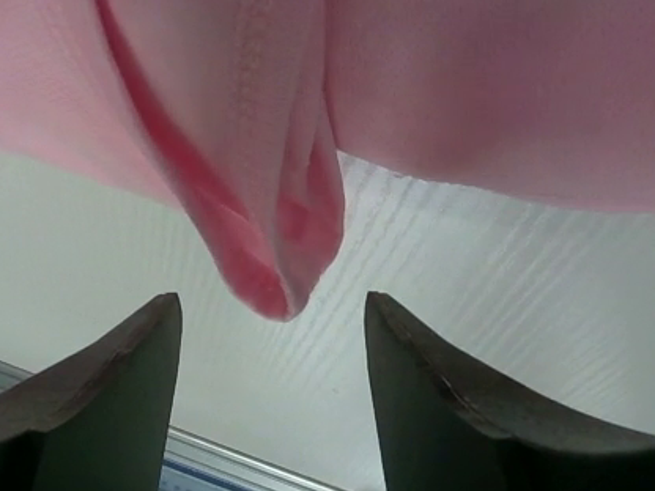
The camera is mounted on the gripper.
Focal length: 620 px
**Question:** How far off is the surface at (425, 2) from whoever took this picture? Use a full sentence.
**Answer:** The depth of the surface at (425, 2) is 118mm.

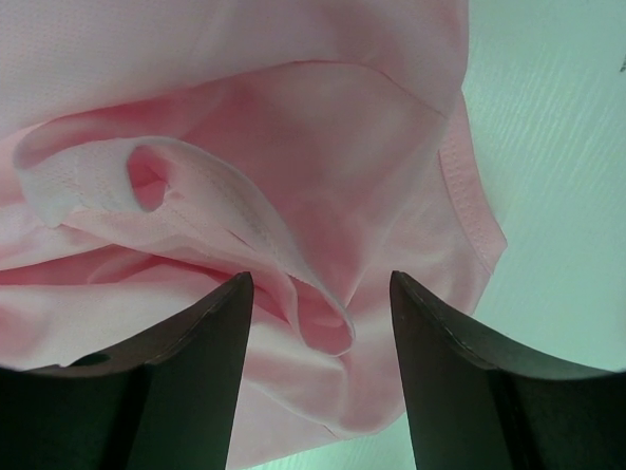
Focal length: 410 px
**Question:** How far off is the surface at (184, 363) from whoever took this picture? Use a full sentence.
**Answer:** The depth of the surface at (184, 363) is 81mm.

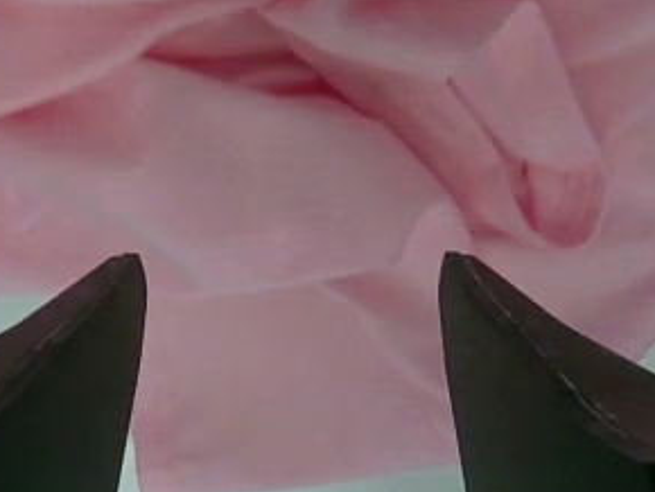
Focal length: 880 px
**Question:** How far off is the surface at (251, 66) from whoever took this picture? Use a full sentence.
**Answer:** The depth of the surface at (251, 66) is 289mm.

